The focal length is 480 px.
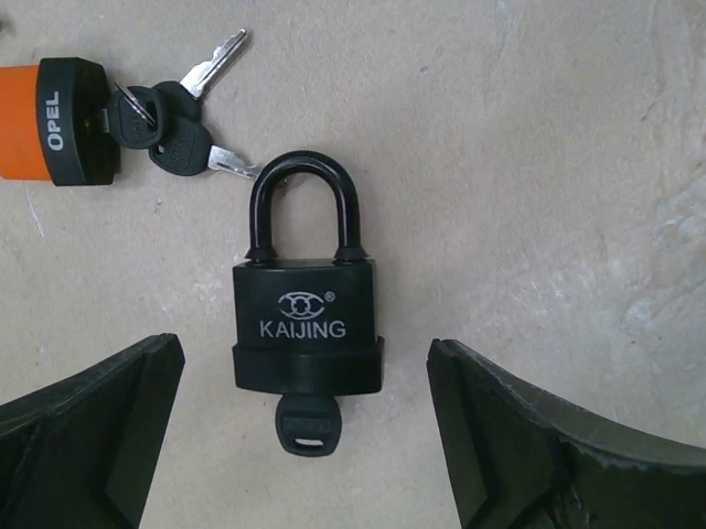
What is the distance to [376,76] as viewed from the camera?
0.577ft

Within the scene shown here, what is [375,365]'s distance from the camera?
6.76 inches

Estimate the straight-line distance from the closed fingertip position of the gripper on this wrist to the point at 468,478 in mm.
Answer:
62

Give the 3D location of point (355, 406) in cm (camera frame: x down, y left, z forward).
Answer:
(6.1, -0.1, 20.3)

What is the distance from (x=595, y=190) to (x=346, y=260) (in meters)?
0.095

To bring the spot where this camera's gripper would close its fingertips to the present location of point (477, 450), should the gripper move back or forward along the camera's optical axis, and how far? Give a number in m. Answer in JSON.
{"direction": "back", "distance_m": 0.045}

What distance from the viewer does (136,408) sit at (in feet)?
0.362

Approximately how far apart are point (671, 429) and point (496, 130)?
0.139 m

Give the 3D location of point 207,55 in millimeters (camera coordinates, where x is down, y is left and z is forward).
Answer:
(-80, 56, 179)

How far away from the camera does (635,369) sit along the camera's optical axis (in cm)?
19.1

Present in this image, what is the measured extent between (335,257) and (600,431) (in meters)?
0.112

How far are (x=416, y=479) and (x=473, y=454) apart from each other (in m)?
0.116

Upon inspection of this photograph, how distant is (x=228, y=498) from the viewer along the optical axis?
0.714 ft

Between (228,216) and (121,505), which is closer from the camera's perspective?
(121,505)

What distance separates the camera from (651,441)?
0.073 m

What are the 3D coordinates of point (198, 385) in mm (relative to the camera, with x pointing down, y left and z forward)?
(54, 69, 207)

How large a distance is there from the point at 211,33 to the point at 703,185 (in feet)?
0.620

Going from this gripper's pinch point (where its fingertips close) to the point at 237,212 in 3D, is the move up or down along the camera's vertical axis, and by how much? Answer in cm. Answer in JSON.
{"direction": "up", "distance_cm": 4.7}

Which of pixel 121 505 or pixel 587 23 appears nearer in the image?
pixel 121 505

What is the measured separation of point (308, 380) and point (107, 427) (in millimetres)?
82

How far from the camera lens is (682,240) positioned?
180 mm

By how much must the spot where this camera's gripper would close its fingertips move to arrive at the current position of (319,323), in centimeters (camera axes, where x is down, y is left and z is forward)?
(-0.5, -0.4, 2.1)

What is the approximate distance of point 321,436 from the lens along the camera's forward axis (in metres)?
0.185

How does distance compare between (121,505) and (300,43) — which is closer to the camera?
(121,505)

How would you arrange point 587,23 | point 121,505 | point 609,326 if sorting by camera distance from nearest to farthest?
point 121,505, point 587,23, point 609,326

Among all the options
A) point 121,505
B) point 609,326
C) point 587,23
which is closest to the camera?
point 121,505

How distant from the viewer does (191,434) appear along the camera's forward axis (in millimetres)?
212
